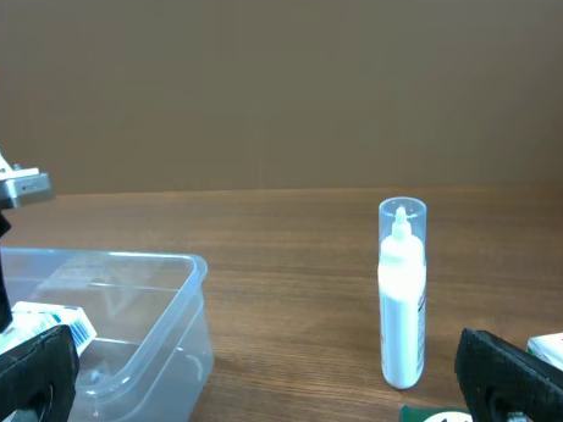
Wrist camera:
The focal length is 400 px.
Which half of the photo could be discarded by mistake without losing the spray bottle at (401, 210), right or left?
left
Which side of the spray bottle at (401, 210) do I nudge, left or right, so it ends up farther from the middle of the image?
left
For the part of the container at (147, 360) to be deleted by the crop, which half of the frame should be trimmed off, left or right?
left
